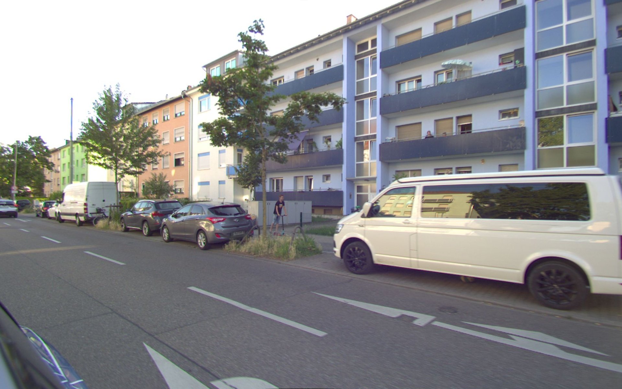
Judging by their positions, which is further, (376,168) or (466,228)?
(376,168)

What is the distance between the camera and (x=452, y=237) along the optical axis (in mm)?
5571

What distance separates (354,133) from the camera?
72.5 ft

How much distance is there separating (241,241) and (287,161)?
283 centimetres

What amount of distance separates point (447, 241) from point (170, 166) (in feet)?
120

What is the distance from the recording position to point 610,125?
12923mm

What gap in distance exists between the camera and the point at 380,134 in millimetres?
19712

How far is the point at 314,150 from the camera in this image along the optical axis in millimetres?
23601

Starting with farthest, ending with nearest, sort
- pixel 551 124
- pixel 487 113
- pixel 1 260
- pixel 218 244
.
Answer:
1. pixel 551 124
2. pixel 487 113
3. pixel 218 244
4. pixel 1 260

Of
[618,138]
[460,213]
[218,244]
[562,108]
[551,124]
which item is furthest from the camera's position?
[551,124]

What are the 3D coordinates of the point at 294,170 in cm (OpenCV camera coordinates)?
(-92, -177, 2578)

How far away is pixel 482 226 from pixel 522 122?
13211 millimetres

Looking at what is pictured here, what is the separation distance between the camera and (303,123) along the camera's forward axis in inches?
389

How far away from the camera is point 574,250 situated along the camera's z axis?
4.53 m

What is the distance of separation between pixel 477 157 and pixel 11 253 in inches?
758

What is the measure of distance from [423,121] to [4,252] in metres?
19.0

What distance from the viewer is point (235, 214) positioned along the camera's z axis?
10.4 m

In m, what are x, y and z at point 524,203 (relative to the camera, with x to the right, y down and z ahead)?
(3.33, 0.15, 4.92)

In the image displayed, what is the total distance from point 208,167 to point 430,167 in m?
21.6

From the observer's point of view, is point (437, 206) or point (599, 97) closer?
point (437, 206)

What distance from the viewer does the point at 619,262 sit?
4.26 metres

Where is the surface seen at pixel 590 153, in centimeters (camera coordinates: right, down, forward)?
(1243, -168, 1414)

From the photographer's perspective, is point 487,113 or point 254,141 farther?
point 487,113
